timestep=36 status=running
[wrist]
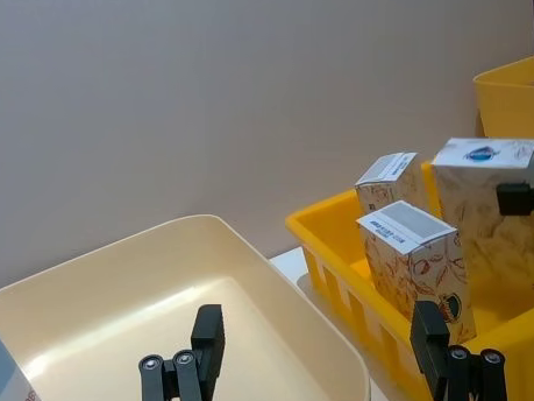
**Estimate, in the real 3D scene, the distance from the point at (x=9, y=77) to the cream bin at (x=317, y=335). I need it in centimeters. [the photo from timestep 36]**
approx. 33.3cm

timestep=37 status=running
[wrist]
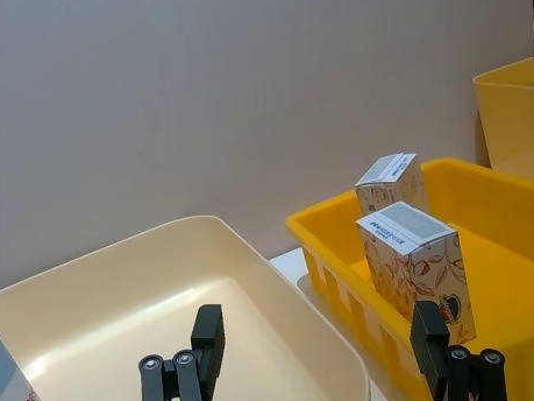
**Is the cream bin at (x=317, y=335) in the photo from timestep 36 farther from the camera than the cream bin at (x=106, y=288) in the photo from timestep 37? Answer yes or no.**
no

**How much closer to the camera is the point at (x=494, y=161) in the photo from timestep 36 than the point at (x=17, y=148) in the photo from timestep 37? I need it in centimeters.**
14.8cm

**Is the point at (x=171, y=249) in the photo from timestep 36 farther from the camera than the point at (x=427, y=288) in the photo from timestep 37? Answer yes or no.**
yes

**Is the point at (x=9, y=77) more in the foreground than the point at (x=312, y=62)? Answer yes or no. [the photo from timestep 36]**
yes

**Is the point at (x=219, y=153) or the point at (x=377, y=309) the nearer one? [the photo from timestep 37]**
the point at (x=377, y=309)

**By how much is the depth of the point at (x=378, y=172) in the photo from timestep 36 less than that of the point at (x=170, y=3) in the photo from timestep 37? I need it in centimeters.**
6.0cm

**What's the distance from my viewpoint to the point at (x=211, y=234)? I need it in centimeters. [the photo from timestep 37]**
approx. 46.4cm

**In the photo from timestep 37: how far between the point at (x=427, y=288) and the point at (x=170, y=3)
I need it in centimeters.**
approx. 33.2cm

